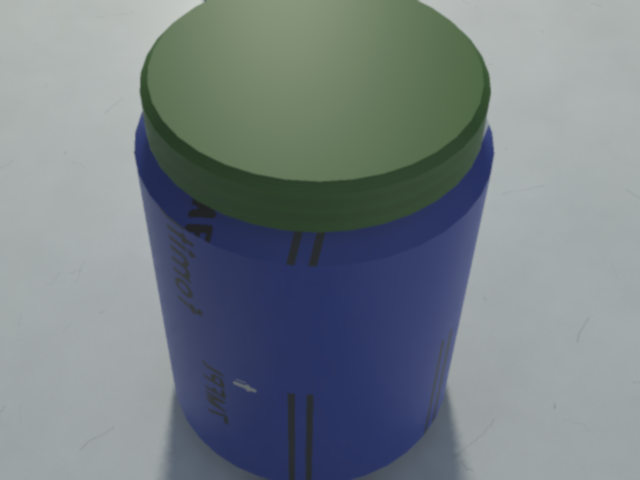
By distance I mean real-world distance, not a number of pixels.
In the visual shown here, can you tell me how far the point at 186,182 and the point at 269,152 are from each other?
0.021 metres

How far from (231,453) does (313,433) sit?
0.109 feet

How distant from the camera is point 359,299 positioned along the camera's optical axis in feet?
0.675

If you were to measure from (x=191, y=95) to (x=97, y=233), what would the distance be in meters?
0.152

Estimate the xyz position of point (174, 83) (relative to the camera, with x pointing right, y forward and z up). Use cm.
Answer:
(-3.3, 20.6, 3.6)

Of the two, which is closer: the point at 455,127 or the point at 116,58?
the point at 455,127

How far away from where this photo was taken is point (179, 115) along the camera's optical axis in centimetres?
19.8

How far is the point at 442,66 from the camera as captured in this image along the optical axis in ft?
0.696

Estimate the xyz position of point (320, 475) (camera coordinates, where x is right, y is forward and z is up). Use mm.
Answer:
(0, 262, -68)

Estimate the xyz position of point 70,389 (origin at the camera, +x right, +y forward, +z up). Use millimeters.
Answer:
(-81, 294, -48)

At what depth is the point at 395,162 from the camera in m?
0.189

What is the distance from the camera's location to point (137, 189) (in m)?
0.358

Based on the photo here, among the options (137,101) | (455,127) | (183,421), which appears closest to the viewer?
(455,127)

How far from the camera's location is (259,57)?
21.3 centimetres

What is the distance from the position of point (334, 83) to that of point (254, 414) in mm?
92

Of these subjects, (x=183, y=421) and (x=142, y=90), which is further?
(x=183, y=421)

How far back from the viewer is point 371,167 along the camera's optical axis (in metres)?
0.188

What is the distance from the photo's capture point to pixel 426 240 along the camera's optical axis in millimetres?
201

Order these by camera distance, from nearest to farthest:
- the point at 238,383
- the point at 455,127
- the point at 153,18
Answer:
the point at 455,127, the point at 238,383, the point at 153,18

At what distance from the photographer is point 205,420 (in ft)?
0.863

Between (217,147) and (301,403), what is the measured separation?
0.077 meters

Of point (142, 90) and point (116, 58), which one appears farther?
point (116, 58)

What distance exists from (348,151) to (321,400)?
0.242ft
